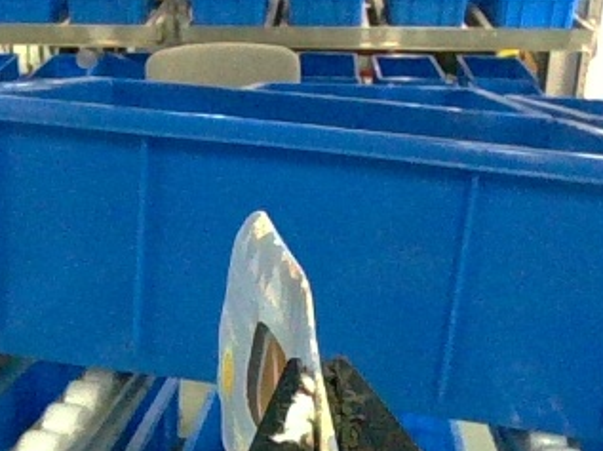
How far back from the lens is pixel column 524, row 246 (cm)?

42.4 cm.

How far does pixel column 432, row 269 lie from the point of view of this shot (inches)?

17.0 in.

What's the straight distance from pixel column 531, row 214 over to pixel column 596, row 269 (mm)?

48 mm.

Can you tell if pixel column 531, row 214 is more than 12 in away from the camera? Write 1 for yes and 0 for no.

1

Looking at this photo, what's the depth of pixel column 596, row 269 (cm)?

42.4 cm.

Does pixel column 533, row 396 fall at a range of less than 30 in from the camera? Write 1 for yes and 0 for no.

1

